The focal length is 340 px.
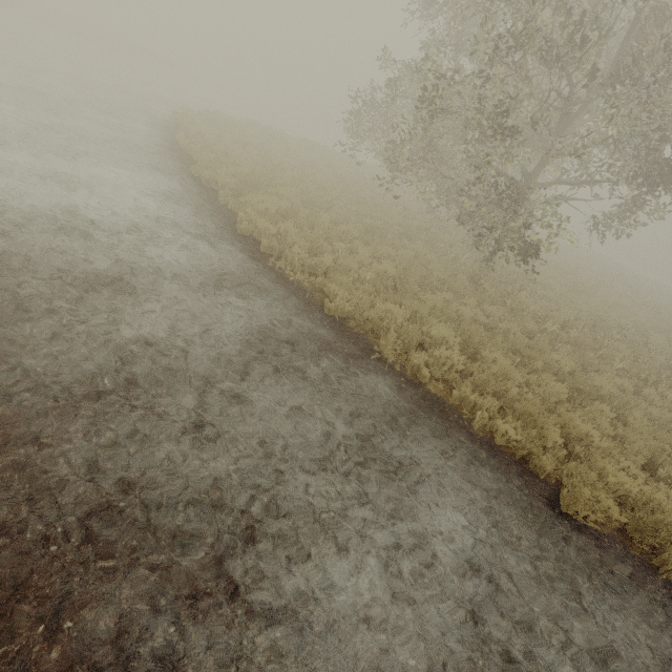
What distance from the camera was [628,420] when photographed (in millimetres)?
7574

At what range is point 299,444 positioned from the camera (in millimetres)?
4402

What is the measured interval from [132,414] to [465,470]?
460 centimetres

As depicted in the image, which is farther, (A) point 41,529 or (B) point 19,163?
(B) point 19,163

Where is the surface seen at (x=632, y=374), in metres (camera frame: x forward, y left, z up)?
(9.82, -8.67, -1.12)

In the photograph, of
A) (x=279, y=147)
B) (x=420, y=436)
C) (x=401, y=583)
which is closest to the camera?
(x=401, y=583)

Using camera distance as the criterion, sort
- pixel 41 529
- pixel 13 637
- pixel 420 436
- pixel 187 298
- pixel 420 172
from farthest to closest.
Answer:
pixel 420 172 > pixel 187 298 > pixel 420 436 > pixel 41 529 > pixel 13 637

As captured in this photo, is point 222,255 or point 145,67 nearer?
point 222,255

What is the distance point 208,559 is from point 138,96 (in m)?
26.1

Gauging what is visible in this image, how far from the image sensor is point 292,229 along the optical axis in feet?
29.7

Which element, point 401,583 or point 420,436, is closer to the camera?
point 401,583

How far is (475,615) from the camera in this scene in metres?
3.50

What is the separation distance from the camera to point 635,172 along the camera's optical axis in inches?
380

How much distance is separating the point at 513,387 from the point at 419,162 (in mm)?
9754

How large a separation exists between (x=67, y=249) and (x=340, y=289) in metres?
5.13

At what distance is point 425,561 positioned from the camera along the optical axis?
3.77 metres

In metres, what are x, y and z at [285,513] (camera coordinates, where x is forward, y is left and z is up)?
(3.64, 0.55, -1.93)

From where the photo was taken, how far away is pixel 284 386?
5.14 m

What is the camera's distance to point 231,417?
14.3 ft

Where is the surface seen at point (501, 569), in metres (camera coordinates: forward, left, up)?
(4.00, -1.97, -2.78)

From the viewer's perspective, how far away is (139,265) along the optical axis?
20.7ft

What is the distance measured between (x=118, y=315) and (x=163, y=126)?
597 inches
